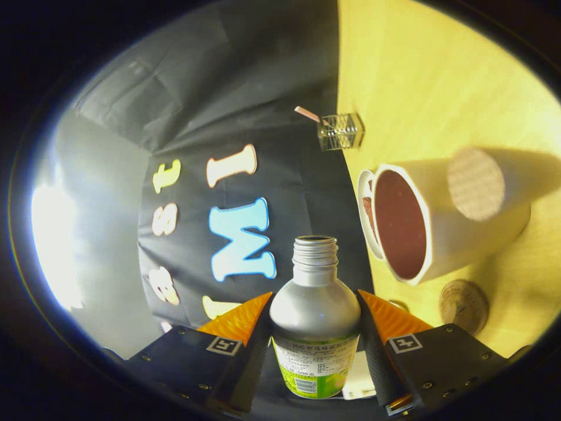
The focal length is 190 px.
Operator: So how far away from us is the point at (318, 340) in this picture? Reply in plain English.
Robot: Seen from the camera, the point at (318, 340) lies at a depth of 8.4 cm.
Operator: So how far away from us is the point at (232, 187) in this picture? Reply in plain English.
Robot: Seen from the camera, the point at (232, 187) lies at a depth of 79.4 cm.
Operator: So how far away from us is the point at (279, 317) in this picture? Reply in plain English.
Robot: Seen from the camera, the point at (279, 317) lies at a depth of 9.9 cm.
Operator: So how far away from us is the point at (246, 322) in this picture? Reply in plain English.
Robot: Seen from the camera, the point at (246, 322) lies at a depth of 9.3 cm.
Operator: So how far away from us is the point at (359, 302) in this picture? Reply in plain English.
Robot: Seen from the camera, the point at (359, 302) lies at a depth of 11.3 cm.
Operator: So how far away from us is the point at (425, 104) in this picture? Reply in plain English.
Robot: Seen from the camera, the point at (425, 104) lies at a depth of 12.4 cm.
